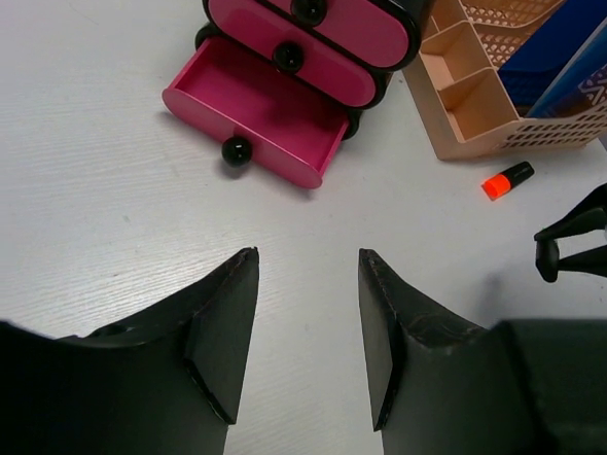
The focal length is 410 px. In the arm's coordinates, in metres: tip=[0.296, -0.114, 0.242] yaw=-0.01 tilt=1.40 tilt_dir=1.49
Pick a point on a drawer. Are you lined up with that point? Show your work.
Drawer: at (298, 54)
Spot straight below the gripper: (211, 354)
Gap right in the image ≈ 0.029 m
Gap up in the image ≈ 0.253 m
Image right, in the arm's axes = (cos(yaw), sin(yaw)) = (cos(-0.01), sin(-0.01)) = (1.000, -0.010)
Image up, in the arm's axes = (-sin(yaw), cos(yaw)) = (0.010, 1.000)
Move = gap right × image right + gap up × image up = 0.029 × (1.000, -0.010) + 0.253 × (0.010, 1.000) = (0.032, 0.253) m
Goal = tip + move = (0.296, -0.114) + (0.032, 0.253) = (0.328, 0.139) m
Length of the move = √(0.032² + 0.253²) = 0.255 m
Lined up (within 0.02 m)? 0.255 ≥ 0.02, so no
